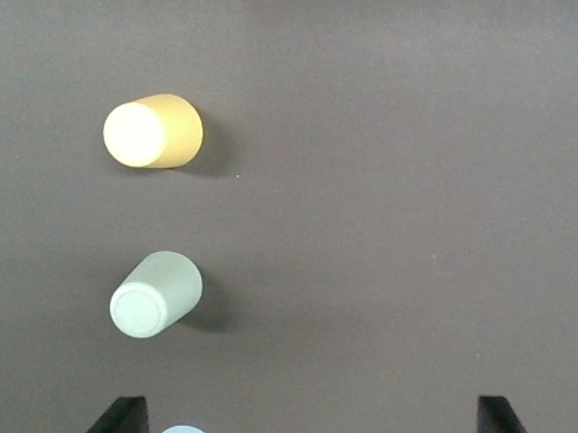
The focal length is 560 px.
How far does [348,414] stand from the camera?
63.0cm

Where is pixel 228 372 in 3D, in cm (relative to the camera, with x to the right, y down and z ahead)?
(-6.7, 17.6, 63.7)

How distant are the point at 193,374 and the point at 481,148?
0.401 meters

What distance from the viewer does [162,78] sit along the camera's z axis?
1.906 ft

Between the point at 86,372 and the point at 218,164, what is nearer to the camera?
the point at 218,164

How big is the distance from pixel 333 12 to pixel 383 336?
0.342m

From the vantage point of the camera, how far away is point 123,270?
628 millimetres

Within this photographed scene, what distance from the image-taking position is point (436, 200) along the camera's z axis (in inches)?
22.43

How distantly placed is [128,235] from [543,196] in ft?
1.444

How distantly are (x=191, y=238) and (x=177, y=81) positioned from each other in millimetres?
163

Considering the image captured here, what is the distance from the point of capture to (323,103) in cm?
56.5

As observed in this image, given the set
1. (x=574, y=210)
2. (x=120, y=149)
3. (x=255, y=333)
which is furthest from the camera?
(x=255, y=333)

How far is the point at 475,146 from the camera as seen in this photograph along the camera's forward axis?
554 millimetres

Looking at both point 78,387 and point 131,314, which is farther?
point 78,387

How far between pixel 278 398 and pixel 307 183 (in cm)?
24.9

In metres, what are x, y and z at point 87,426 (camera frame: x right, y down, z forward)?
(-0.234, 0.245, 0.673)

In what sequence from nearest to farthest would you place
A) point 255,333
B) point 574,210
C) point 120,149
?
point 120,149 < point 574,210 < point 255,333

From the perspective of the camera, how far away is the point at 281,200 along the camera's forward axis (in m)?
0.590

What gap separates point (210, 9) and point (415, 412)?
1.578ft

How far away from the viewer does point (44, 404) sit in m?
0.673

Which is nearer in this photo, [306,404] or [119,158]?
[119,158]

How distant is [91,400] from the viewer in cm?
66.5

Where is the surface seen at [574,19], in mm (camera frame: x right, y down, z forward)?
(276, -191, 519)
